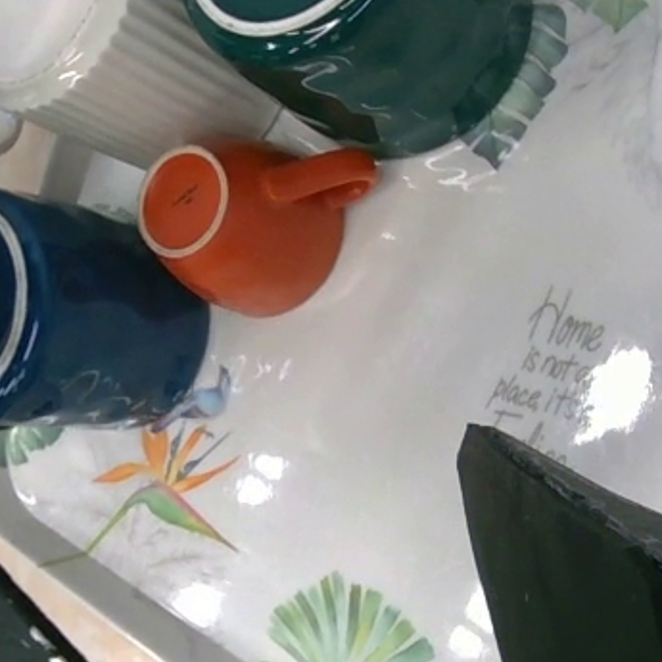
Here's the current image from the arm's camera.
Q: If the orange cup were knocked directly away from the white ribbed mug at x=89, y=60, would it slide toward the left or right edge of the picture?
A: Right.
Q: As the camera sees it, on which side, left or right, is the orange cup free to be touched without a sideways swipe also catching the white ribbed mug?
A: Right.
